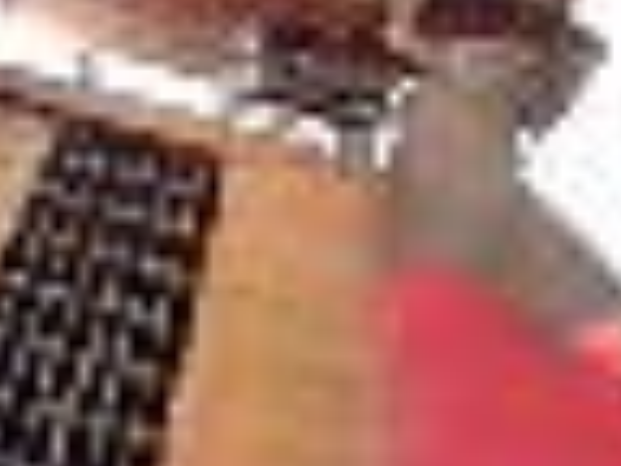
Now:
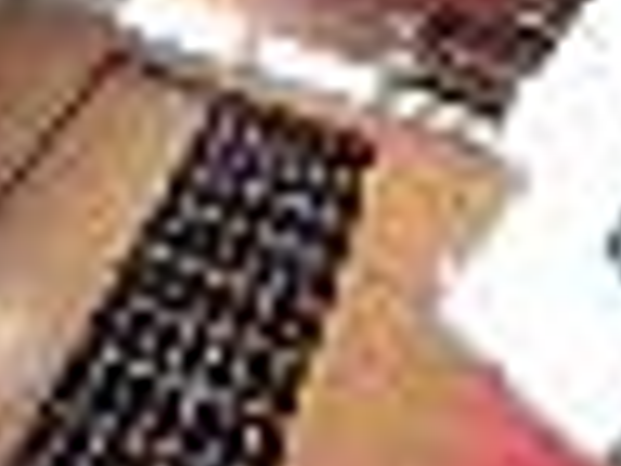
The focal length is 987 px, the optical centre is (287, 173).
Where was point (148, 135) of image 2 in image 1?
out of view
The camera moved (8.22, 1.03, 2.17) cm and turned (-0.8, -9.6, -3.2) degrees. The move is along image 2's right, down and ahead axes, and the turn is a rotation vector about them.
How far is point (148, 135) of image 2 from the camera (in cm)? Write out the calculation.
Same point in image 1: out of view, so can't triangulate
Estimated depth ≈ 434.7 cm
